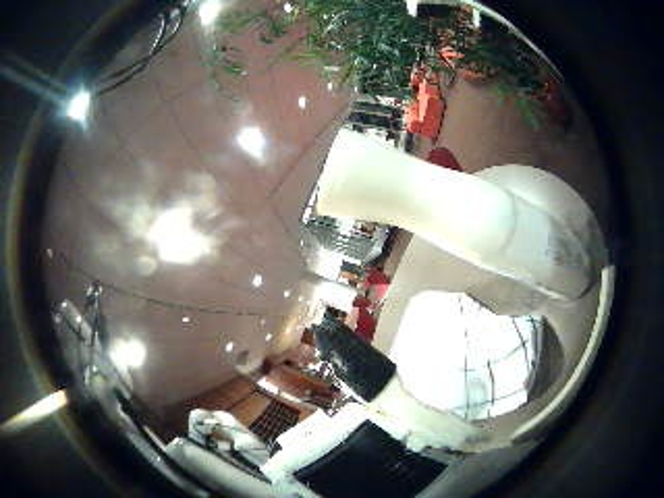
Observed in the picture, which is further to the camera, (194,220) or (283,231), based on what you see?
(283,231)

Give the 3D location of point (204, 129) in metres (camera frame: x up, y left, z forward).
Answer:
(1.463, 1.591, 1.338)

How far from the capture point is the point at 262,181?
8.924ft

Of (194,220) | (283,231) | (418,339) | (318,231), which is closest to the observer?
(418,339)

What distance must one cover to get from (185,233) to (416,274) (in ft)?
8.170

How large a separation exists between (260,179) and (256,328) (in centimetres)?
376.6

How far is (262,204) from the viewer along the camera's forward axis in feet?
9.604

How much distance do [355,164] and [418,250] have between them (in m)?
0.611

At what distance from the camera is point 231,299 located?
9.003 feet

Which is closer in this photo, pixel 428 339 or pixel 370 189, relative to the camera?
pixel 370 189

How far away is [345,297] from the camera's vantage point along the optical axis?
5.891 m

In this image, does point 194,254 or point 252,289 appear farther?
point 252,289

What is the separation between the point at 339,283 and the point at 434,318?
19.222 ft

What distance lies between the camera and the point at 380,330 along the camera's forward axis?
0.685 meters

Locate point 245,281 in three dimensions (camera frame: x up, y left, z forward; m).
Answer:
(-0.768, 1.784, 3.063)

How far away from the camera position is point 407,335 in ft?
1.174

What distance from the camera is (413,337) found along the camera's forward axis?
0.327m

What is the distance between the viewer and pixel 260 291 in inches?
143.28

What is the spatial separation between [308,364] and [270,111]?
768.4cm

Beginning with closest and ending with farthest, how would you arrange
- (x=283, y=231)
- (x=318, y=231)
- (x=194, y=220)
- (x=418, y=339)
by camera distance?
(x=418, y=339), (x=194, y=220), (x=283, y=231), (x=318, y=231)

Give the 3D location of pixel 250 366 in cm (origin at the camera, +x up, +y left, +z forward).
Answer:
(-370.6, 244.0, 371.3)

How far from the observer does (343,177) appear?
72mm

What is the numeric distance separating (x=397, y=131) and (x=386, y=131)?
41.1 centimetres
